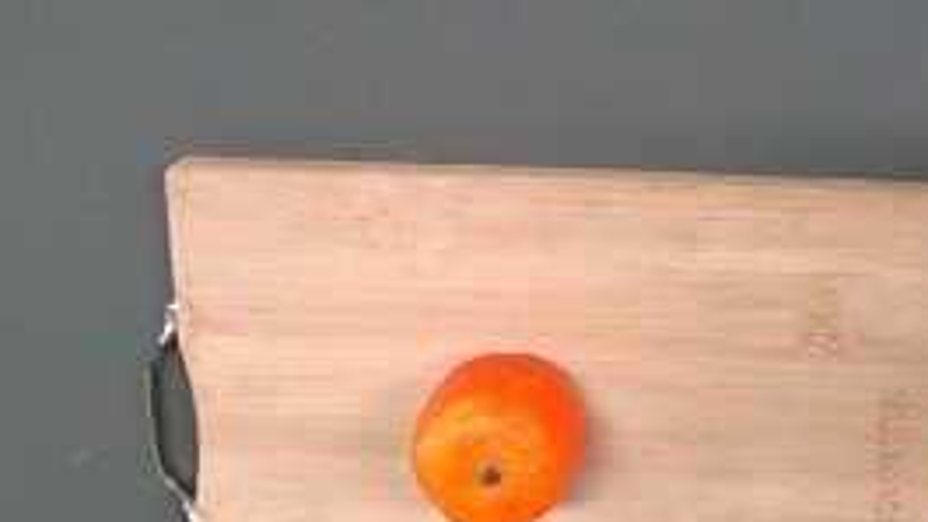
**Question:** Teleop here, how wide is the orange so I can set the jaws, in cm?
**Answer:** 7.2 cm

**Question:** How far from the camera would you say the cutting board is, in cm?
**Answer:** 56.5 cm

